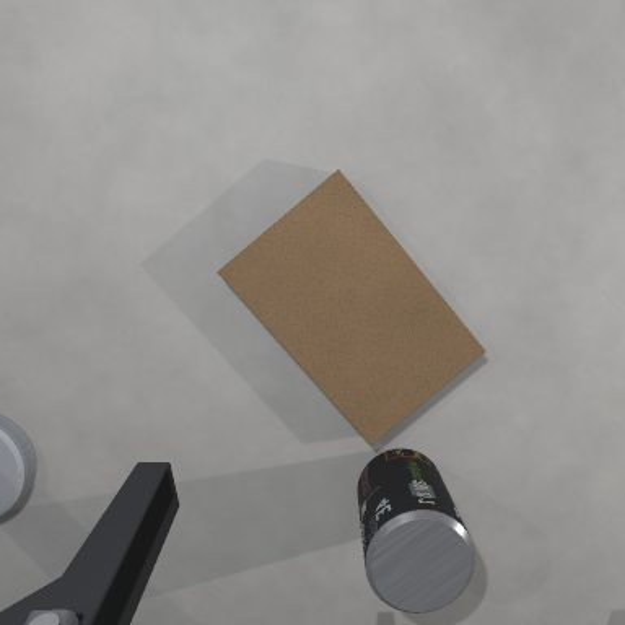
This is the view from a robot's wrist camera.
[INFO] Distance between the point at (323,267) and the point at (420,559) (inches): 8.5
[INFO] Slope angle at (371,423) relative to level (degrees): 0
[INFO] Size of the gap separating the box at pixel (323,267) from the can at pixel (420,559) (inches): 0.7
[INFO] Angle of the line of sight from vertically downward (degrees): 8
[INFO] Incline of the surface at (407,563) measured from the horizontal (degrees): 0
